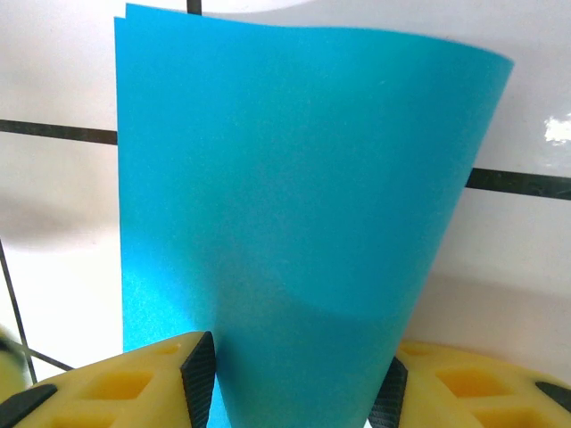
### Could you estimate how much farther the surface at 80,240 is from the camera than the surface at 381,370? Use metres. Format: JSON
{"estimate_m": 0.038}

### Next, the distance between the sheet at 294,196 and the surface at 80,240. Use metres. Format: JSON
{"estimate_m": 0.084}

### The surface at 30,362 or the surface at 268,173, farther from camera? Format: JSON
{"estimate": "surface at 30,362"}

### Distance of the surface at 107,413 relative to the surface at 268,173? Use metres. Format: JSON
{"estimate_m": 0.051}

